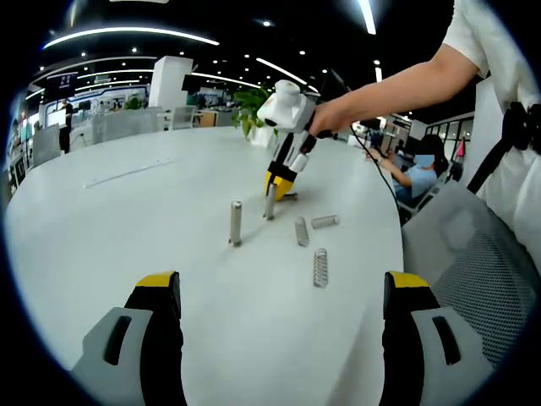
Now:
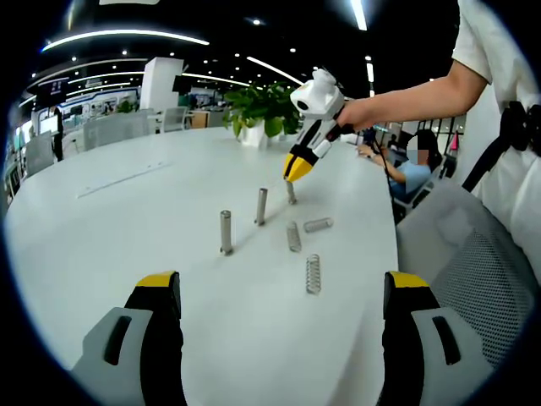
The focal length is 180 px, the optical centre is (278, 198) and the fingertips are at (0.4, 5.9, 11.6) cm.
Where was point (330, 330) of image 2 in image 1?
[335, 324]
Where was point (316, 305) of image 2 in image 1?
[322, 299]
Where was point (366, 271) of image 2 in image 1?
[371, 266]
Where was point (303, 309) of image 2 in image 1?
[309, 303]
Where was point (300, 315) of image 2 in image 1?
[306, 308]
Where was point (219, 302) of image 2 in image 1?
[225, 294]
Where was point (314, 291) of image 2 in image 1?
[321, 284]
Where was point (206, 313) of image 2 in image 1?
[210, 307]
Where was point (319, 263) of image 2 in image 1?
[327, 257]
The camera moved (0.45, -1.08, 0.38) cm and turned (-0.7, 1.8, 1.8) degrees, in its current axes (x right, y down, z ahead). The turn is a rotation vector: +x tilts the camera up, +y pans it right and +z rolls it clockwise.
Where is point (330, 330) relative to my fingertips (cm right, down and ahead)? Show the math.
Same point in image 1: (335, 324)
Lens distortion: too large to triangulate
Depth ~ 13.6 cm
Right of the camera ~ 5.1 cm
Down from the camera ~ 13.0 cm
Offset = (right, down, depth) - fingertips = (5.1, 13.0, 13.6) - (0.4, 5.9, 11.6) = (4.7, 7.1, 2.0) cm
Would closing now pinch that exact spot? no
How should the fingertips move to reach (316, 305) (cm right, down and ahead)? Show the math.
Same point in image 1: (322, 299)
Lens distortion: too large to triangulate
Depth ~ 16.3 cm
Right of the camera ~ 4.1 cm
Down from the camera ~ 11.5 cm
Offset = (right, down, depth) - fingertips = (4.1, 11.5, 16.3) - (0.4, 5.9, 11.6) = (3.7, 5.6, 4.7) cm
Would closing now pinch that exact spot? no
